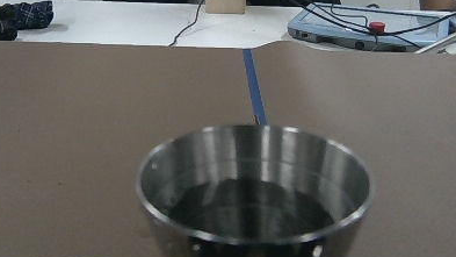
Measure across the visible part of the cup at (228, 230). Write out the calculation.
Actual span: about 4.0 cm
Edges: (152, 230), (357, 230)
Apparent span = 357 - 152 = 205 px
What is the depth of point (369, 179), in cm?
10.9
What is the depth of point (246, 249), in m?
0.095
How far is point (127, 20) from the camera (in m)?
1.187
